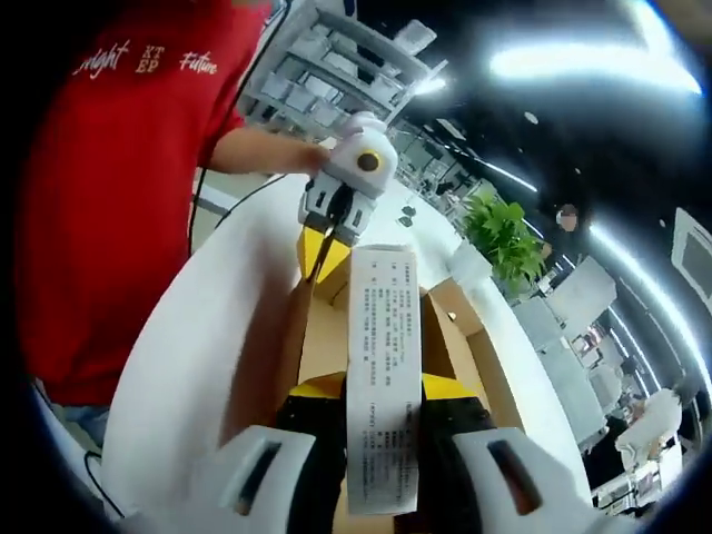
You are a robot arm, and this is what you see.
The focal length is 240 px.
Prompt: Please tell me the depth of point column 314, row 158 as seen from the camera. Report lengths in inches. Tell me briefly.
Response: Point column 314, row 158 appears at a camera distance of 11.0 in.

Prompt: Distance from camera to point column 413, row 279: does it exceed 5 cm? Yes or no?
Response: Yes.

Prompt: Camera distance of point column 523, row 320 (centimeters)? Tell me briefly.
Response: The camera sees point column 523, row 320 at a depth of 154.0 cm.

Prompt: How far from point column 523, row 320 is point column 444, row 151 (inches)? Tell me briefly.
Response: The estimated distance from point column 523, row 320 to point column 444, row 151 is 181.3 in.

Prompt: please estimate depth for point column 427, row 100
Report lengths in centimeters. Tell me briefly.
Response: Point column 427, row 100 lies at roughly 381.7 cm from the camera.

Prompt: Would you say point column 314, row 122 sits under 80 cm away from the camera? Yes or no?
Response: No.

